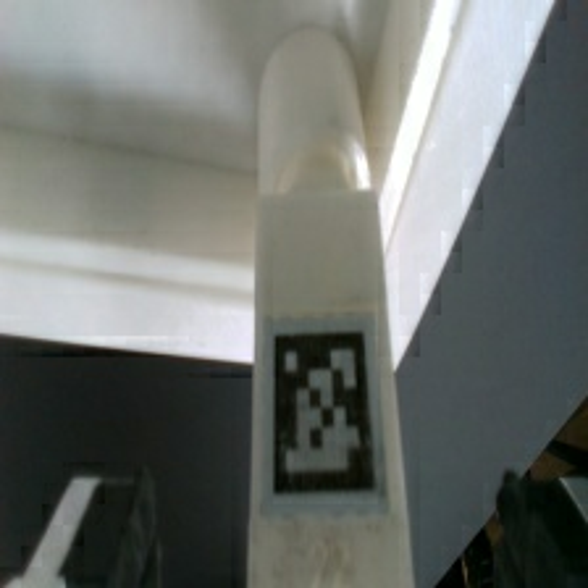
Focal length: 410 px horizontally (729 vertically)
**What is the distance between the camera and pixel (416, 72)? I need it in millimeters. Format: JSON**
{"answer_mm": 105}

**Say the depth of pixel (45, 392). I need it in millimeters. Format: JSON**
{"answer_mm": 201}

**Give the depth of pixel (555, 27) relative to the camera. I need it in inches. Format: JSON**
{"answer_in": 5.2}

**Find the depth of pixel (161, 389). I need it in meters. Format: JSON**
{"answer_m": 0.207}

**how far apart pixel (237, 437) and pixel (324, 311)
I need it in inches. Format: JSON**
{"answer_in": 6.0}

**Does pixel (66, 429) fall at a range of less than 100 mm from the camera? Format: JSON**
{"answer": false}

